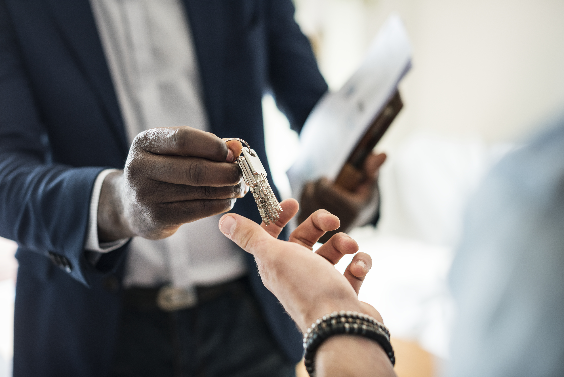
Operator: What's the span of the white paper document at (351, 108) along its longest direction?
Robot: Roughly 10.5 inches at its longest.
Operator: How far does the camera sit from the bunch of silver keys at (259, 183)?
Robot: The depth is 11.2 inches.
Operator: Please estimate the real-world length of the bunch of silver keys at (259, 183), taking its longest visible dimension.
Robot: Looks like 2.8 inches.
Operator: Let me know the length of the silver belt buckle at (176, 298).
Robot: It's 2.1 inches long.
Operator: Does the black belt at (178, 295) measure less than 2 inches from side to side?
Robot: Yes
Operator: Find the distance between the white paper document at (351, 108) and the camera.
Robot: It's about 20.2 inches away.
